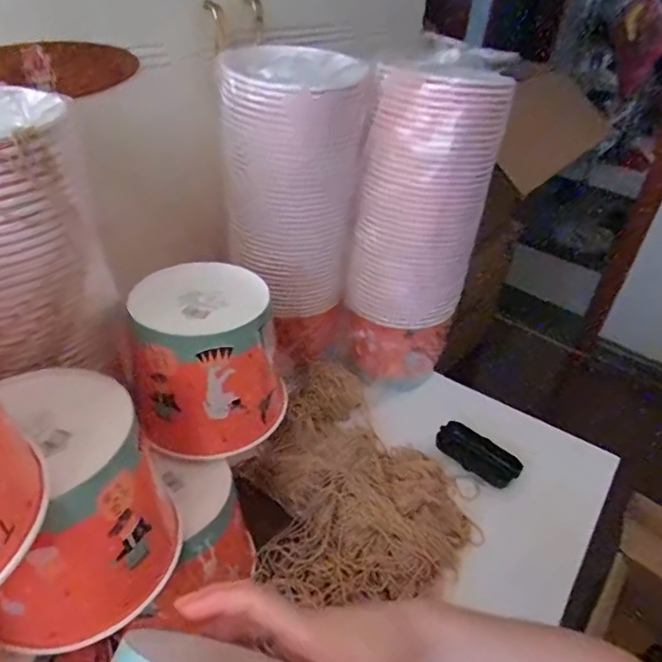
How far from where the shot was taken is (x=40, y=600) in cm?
34.9

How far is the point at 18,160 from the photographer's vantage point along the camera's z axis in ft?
1.129

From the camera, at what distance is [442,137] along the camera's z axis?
1.879 ft

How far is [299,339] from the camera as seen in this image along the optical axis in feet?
2.531

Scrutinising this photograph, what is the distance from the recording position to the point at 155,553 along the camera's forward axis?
399 mm

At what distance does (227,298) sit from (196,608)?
0.290 m

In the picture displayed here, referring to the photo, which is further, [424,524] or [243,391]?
[424,524]

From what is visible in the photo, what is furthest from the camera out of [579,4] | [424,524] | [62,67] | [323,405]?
[323,405]

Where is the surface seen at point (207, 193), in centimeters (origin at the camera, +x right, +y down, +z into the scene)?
(-16.0, -17.7, 68.3)

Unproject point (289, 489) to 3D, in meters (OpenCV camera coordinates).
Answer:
(-0.049, 0.188, 0.625)

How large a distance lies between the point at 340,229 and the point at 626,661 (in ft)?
1.716

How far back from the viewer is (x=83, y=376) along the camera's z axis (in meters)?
0.404

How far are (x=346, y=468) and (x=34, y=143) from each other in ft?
1.472

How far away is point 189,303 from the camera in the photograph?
1.649 ft

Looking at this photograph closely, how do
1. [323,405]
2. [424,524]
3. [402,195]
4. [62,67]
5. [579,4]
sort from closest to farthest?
[579,4] < [62,67] < [424,524] < [402,195] < [323,405]

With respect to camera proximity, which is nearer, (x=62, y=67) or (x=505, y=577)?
(x=62, y=67)

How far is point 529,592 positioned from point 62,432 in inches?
22.63

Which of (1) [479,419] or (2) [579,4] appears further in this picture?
(1) [479,419]

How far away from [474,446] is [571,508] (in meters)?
0.138

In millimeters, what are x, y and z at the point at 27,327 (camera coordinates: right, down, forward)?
(-227, -2, 396)

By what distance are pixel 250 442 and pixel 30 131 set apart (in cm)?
32.6

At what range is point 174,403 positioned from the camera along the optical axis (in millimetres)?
486

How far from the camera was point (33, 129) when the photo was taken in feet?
1.157
